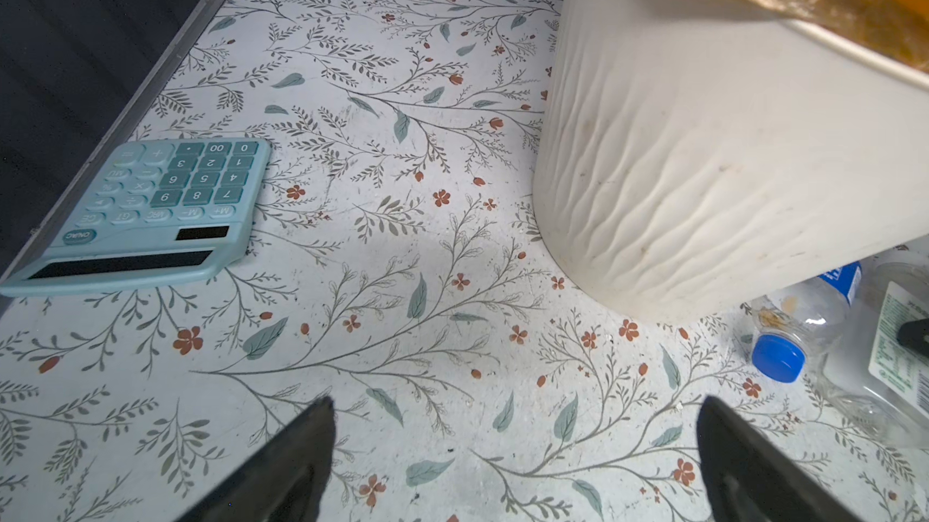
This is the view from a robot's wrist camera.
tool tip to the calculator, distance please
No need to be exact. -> approx. 32 cm
